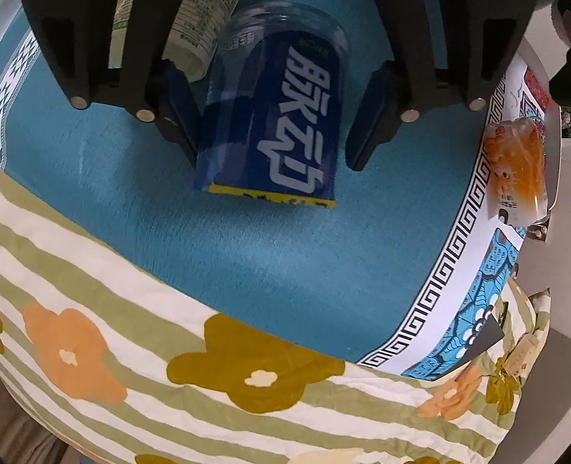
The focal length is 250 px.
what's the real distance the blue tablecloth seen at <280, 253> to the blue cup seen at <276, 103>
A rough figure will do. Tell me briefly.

Approximately 4 in.

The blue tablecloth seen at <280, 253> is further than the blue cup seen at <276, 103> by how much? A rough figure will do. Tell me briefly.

The blue tablecloth seen at <280, 253> is farther by 3 in.

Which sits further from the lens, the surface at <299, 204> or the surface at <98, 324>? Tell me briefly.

My answer is the surface at <98, 324>.

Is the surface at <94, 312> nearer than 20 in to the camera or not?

Yes.

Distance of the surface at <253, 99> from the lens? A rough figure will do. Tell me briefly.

Close to 3 in.

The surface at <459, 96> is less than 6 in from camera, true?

Yes.

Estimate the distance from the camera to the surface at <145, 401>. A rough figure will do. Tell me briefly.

Around 14 in.

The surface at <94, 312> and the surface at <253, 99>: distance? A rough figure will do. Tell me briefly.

They're about 17 in apart.

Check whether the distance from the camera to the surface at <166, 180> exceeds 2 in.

Yes.

